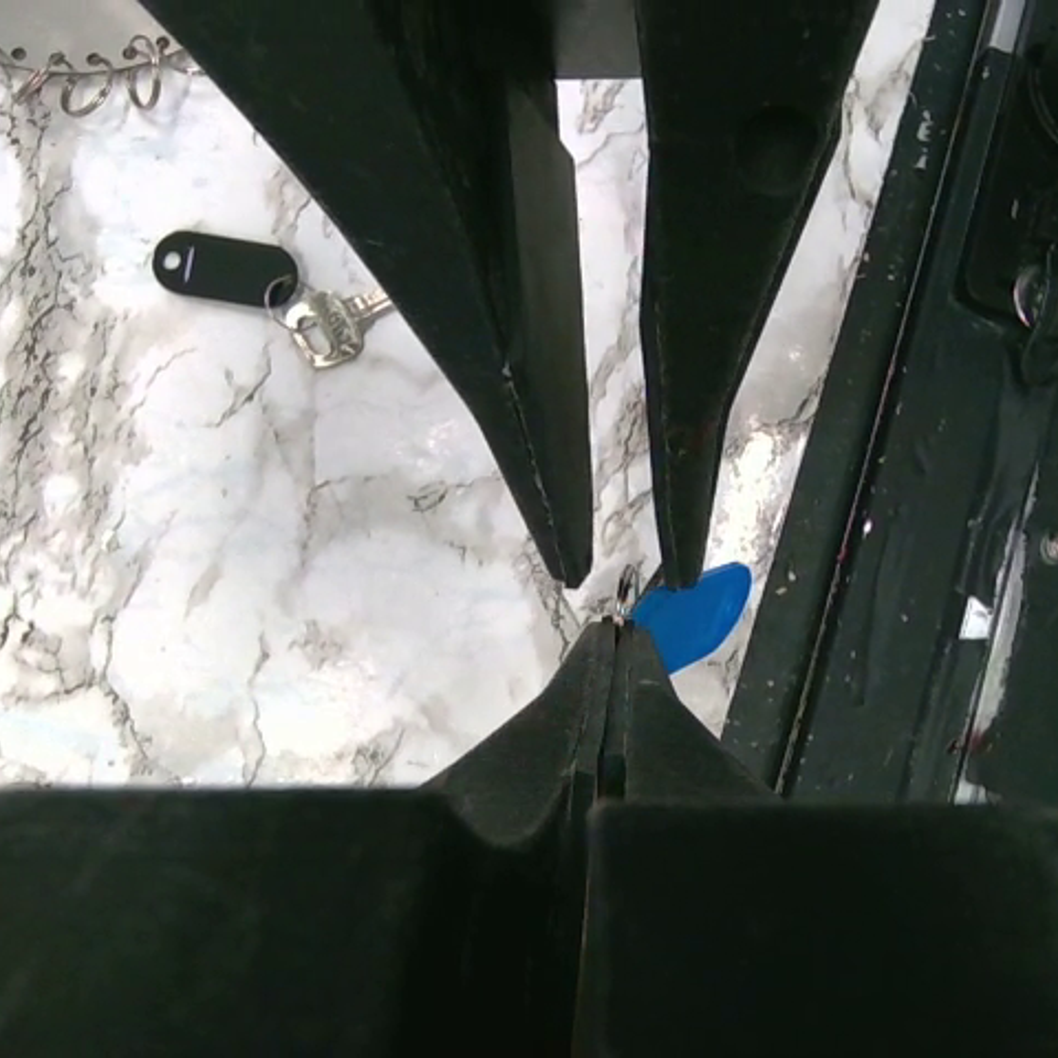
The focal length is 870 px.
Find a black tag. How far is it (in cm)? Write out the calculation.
Pixel: (197, 265)
Edges: (153, 257), (298, 282)
Size in the image = √((298 − 153)² + (282 − 257)²) = 147 px
True size ≈ 5.0 cm
Depth = focal length × true size / size in the image = 870 × 5.0 / 147 = 29.6 cm
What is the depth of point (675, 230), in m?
0.087
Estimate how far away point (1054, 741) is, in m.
0.325
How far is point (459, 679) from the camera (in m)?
0.294
